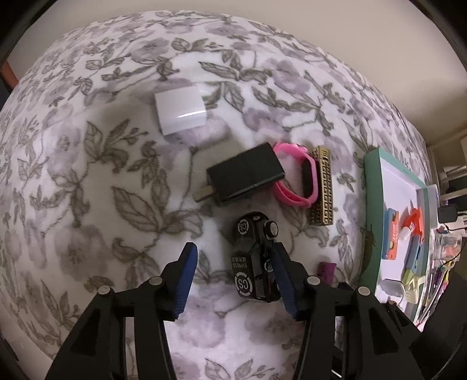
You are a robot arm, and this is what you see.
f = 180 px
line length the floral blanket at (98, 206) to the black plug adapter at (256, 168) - 0.144 meters
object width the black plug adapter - 0.029 meters
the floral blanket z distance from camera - 0.132 meters
